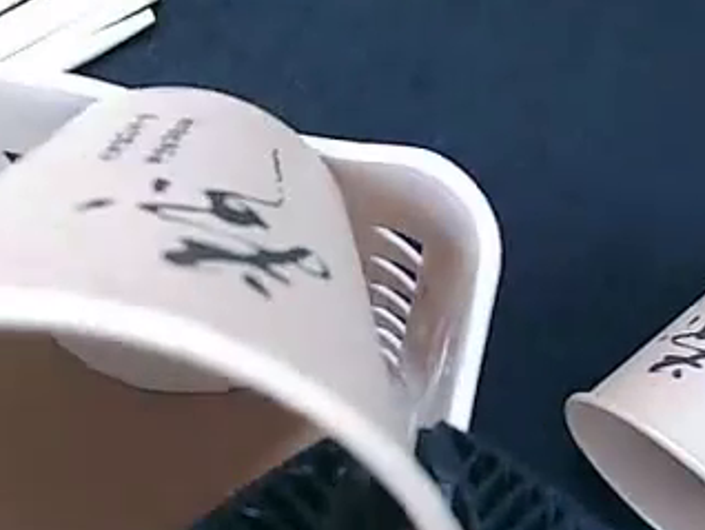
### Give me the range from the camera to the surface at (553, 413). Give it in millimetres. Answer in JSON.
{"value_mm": 298}

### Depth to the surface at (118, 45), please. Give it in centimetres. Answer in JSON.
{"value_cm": 31.5}

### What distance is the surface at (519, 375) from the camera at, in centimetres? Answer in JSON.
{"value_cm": 30.0}

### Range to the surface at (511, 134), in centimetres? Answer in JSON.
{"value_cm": 30.6}

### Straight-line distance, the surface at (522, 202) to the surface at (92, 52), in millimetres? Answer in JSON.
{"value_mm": 136}

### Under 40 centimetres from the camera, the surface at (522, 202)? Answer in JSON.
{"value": true}

